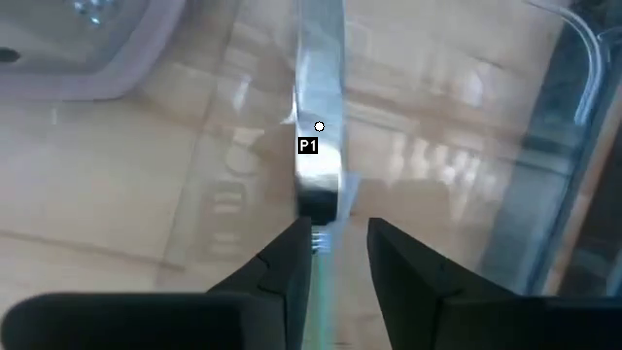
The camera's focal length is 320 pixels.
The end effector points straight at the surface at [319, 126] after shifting 0.3 inches to the left and 1.3 inches up.
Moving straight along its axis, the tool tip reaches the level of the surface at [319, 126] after 0.6 inches.
